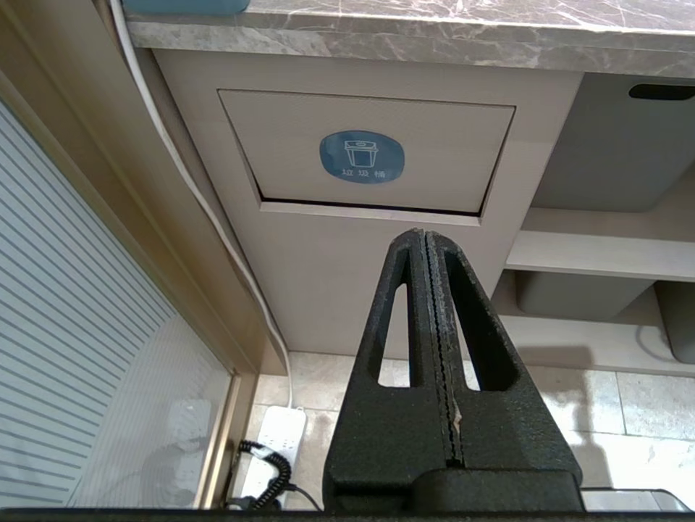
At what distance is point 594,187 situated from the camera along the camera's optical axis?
0.716 metres

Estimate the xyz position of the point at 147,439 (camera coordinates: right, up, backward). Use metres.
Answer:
(-0.290, -0.259, -0.711)

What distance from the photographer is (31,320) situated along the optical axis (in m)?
0.470

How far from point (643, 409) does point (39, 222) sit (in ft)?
3.830

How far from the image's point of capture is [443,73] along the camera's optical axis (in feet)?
1.431

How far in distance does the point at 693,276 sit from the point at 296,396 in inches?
32.58

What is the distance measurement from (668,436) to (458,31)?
1053mm

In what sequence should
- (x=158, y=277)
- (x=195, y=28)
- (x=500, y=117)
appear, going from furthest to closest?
1. (x=158, y=277)
2. (x=500, y=117)
3. (x=195, y=28)

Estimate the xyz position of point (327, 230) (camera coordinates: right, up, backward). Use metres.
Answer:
(-0.028, 0.045, -0.692)

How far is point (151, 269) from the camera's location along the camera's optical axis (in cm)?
64.8

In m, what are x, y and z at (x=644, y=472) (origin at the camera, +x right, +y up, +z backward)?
(0.639, -0.454, -0.973)

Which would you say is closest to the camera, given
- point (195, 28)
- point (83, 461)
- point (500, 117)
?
point (195, 28)

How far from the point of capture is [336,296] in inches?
34.79

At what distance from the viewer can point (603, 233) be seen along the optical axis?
0.753 meters

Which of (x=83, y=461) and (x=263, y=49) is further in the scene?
(x=83, y=461)

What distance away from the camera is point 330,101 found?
0.487 metres

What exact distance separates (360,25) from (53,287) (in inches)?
15.10

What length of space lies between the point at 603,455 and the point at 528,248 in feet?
1.879

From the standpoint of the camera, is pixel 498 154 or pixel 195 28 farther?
pixel 498 154

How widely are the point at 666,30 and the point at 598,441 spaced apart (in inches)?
36.60

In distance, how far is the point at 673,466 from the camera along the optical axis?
38.26 inches

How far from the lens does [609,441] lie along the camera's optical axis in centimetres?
100.6

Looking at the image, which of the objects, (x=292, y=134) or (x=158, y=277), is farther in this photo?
(x=158, y=277)
